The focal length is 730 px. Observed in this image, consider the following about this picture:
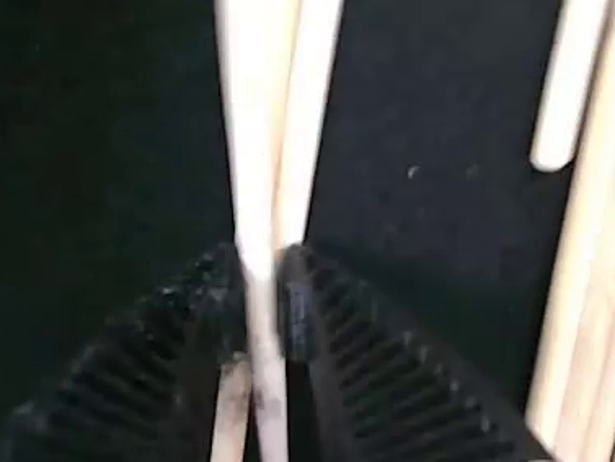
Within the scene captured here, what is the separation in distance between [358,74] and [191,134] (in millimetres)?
29

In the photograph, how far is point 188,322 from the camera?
0.360 feet

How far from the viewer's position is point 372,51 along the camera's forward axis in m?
0.12

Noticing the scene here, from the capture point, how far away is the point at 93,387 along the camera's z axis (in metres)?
0.10

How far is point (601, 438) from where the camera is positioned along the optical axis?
13.8 cm

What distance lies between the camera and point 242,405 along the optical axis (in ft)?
0.45

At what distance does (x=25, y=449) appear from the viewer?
89 mm

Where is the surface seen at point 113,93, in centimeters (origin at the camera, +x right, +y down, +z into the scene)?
(-3.2, -2.3, 12.1)

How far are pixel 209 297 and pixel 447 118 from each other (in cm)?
4.8

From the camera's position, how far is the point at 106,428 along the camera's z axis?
93mm

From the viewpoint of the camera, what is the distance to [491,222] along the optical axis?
0.13 metres

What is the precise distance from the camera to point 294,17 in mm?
114

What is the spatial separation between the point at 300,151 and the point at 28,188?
0.154 ft

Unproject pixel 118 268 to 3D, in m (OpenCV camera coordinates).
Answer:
(-0.033, 0.006, 0.131)

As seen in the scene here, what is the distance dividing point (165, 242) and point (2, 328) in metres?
0.03

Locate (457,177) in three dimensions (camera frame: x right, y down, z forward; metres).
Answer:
(0.025, -0.009, 0.123)

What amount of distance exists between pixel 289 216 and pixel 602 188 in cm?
5.3
